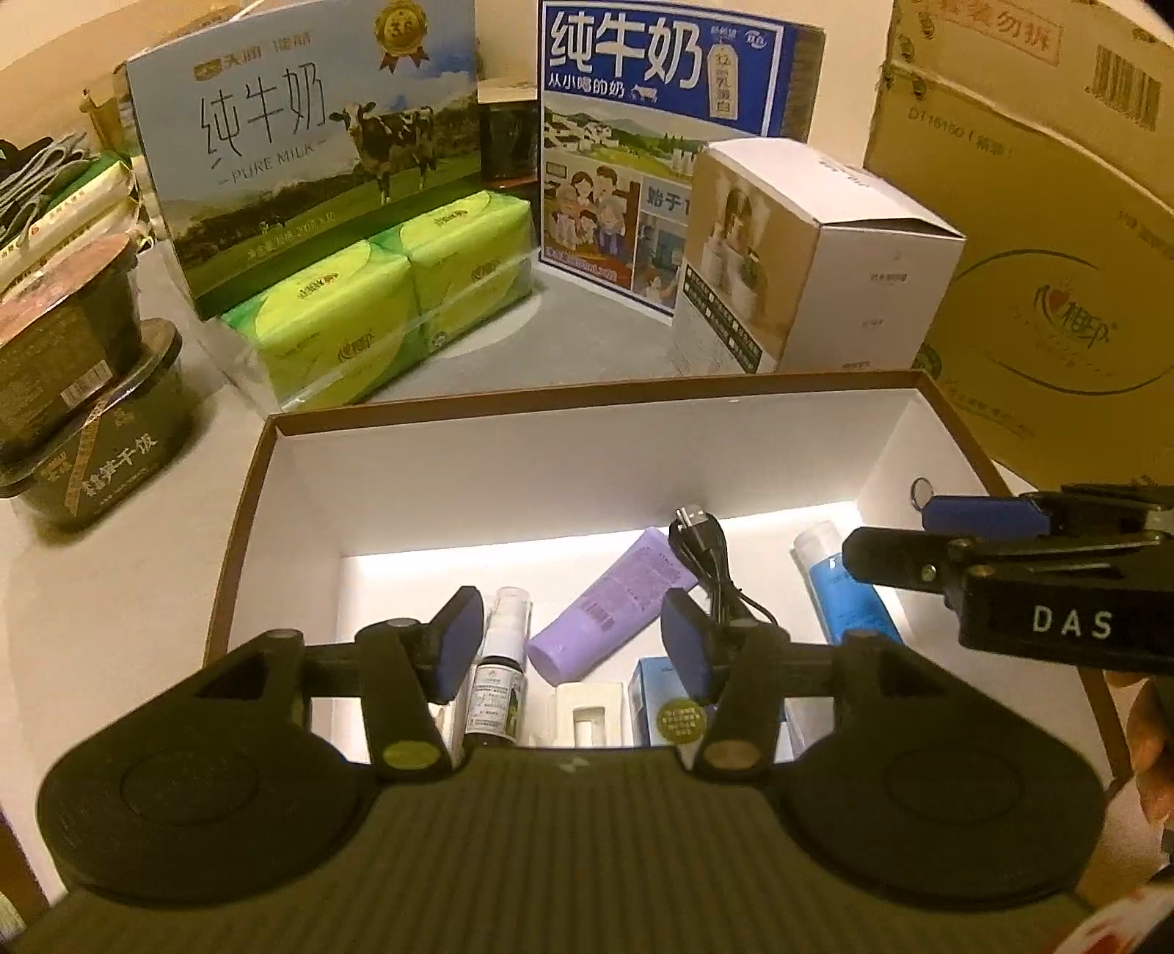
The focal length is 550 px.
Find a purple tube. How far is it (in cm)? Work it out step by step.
Pixel: (621, 601)
Edge pixels: (588, 588), (630, 638)
Size in the image = sqrt((630 - 588)^2 + (638 - 588)^2) = 65 px
Actual size: about 3.3 cm
Depth = focal length * actual size / size in the image = 550 * 3.3 / 65 = 27.9 cm
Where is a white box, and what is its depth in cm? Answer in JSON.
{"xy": [368, 511], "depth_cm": 27.6}
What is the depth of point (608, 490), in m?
0.291
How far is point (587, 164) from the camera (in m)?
0.433
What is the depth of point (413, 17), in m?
0.292
